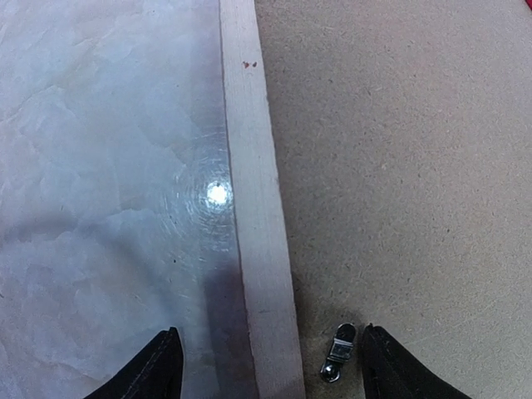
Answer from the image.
I'm teleoperating. How do I nudge the gripper in its own frame to get to the small metal clip @ (x=339, y=352) (inches)? Round it. -> right by 1 inch, down by 0 inches, back by 0 inches
